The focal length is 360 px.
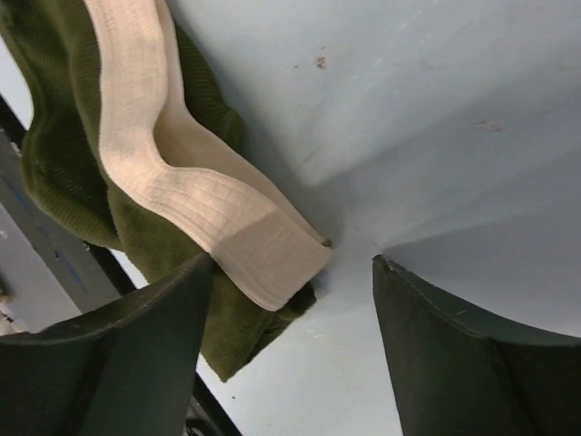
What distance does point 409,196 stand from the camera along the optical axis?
131 millimetres

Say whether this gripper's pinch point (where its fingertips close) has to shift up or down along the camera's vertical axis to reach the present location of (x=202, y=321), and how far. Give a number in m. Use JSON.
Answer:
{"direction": "down", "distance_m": 0.020}

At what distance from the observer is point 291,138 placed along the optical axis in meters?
0.148

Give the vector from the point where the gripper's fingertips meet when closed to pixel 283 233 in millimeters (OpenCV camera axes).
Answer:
(-3, -11, -4)

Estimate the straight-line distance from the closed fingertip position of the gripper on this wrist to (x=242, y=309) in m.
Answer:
0.030

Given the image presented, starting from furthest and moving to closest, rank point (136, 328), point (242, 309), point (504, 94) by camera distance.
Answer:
point (242, 309), point (504, 94), point (136, 328)

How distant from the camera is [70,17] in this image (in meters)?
0.160

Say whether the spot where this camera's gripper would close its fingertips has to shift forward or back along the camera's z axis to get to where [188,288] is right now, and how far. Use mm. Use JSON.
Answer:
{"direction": "back", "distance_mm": 37}

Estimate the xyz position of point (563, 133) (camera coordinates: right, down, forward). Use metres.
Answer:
(0.075, -0.024, 0.098)

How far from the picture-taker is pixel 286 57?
0.133 meters

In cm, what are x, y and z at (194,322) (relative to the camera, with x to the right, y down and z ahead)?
(-3.3, 3.4, 11.9)

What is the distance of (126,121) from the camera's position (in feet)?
0.446

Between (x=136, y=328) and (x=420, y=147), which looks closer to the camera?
(x=136, y=328)

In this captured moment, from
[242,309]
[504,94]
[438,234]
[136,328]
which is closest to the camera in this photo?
[136,328]

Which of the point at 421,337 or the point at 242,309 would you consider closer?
the point at 421,337

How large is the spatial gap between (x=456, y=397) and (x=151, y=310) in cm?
7.1

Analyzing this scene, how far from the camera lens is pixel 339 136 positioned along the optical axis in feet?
0.445

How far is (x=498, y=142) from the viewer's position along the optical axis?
10.7cm

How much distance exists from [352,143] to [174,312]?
8.5 cm

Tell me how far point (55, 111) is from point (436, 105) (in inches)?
7.98

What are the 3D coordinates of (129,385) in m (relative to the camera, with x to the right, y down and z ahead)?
(-0.034, 0.034, 0.073)

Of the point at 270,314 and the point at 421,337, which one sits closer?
the point at 421,337

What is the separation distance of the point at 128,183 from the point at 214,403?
0.852 ft

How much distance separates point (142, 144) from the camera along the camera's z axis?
0.129 metres

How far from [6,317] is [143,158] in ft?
2.218

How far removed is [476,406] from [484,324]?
0.017 meters

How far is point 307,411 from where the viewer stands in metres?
0.238
